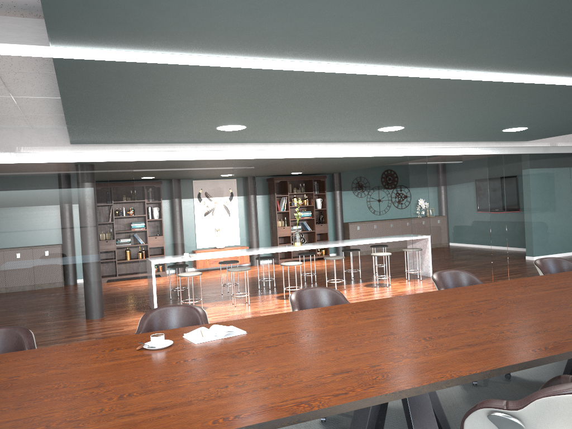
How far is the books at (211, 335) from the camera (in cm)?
257.6
